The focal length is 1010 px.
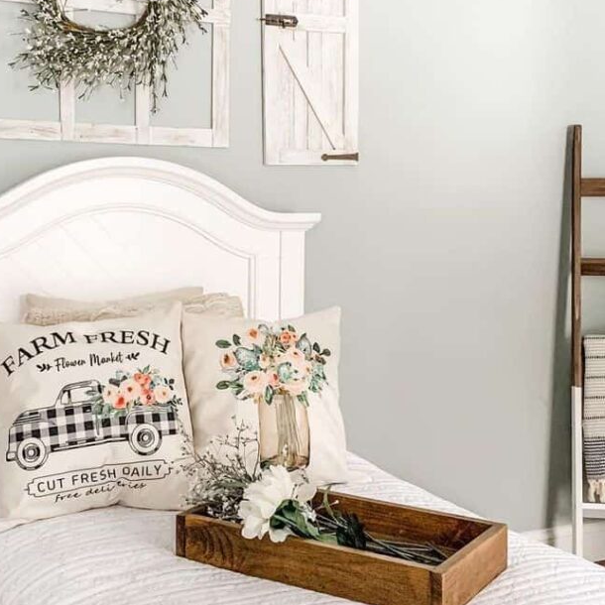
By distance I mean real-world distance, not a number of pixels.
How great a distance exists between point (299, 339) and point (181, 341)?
0.38 metres

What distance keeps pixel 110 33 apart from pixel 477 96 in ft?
4.29

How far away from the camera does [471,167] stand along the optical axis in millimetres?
3414

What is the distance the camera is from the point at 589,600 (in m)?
1.74

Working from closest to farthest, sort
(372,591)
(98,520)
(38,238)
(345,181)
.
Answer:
1. (372,591)
2. (98,520)
3. (38,238)
4. (345,181)

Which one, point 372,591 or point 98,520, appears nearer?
point 372,591

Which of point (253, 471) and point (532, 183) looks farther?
point (532, 183)

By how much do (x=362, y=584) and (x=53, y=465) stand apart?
716 millimetres

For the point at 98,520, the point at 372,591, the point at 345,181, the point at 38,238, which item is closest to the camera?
the point at 372,591

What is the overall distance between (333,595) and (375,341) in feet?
5.24

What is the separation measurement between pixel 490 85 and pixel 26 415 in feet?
6.70

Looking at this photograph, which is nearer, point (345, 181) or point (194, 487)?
point (194, 487)

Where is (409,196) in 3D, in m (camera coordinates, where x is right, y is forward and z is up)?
(0.34, 3.31, 0.34)

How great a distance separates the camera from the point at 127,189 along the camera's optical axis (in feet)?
9.05

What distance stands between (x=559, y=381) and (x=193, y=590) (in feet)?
7.33

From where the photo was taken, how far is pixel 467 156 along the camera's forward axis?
340 cm

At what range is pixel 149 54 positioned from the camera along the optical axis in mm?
2776

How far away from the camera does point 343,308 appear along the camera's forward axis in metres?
3.22

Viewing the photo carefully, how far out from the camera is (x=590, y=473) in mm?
3556

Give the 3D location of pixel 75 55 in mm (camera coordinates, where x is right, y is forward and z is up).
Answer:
(-608, 2679, 664)

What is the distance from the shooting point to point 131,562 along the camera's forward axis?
186cm

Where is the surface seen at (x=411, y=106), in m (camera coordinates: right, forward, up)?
(0.35, 3.29, 0.63)

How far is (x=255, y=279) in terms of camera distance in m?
2.97
